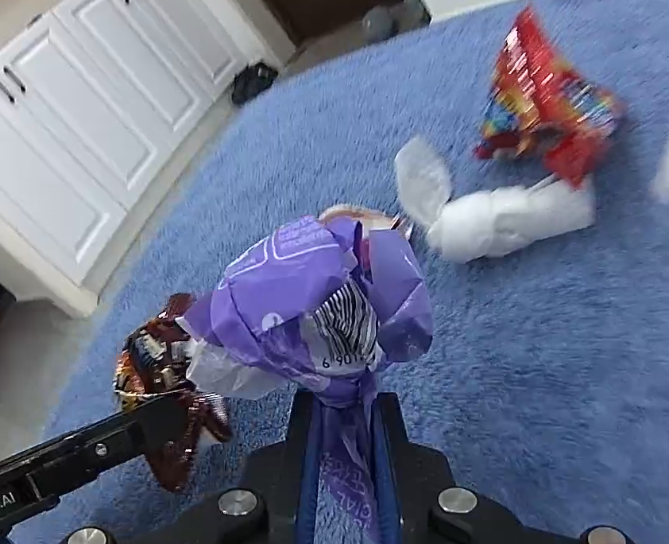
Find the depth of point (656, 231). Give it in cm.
That's 15.8 centimetres.
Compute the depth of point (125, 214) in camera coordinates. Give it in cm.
Close to 180.5 centimetres.
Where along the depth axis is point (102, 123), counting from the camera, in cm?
Depth: 171.2 centimetres.
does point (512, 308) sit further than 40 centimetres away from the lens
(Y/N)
N.
